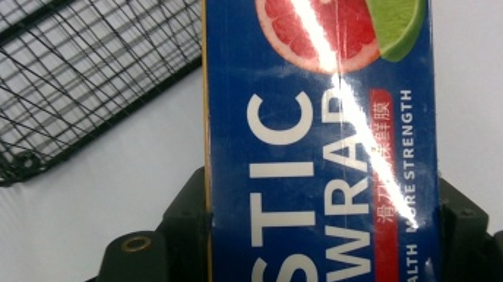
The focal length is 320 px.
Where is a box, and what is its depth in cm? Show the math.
Position in the image: (320, 176)
Opposite edges: (207, 178), (436, 172)
Span in pixels = √((436 − 207)² + (178 − 172)²) = 229 px
Physical span ≈ 5.7 cm
Depth = focal length × physical span / span in pixels = 320 × 5.7 / 229 = 8.0 cm
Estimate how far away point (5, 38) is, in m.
0.221
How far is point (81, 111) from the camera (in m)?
0.217
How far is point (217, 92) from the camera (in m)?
0.078
